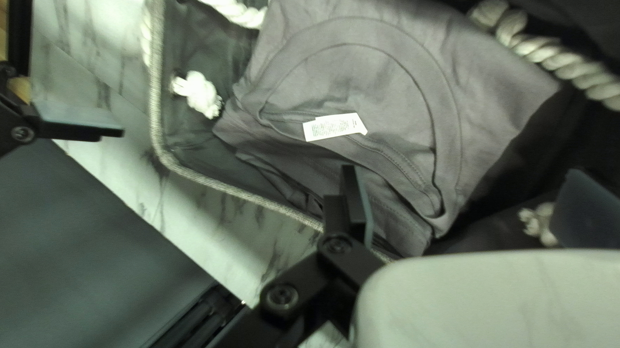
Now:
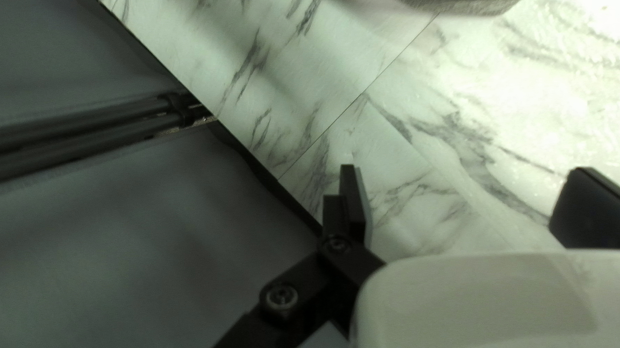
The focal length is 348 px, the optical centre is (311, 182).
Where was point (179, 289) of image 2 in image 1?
out of view
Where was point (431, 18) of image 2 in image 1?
hidden
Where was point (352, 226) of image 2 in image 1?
on the gripper
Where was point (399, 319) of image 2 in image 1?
on the gripper
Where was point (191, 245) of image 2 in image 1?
out of view
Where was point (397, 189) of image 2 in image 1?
out of view
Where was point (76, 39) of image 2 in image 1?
[125, 269]
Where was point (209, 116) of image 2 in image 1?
[246, 307]
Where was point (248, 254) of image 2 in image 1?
out of view
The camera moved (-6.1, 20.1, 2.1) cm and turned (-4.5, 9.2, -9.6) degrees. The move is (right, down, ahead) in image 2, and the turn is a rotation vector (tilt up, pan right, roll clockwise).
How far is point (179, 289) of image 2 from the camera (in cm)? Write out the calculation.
In image 1: out of view, so can't triangulate
Depth by eye ≈ 30.8 cm
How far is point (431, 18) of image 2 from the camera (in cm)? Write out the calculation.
In image 1: hidden, so can't triangulate
Depth by eye ≈ 33.7 cm
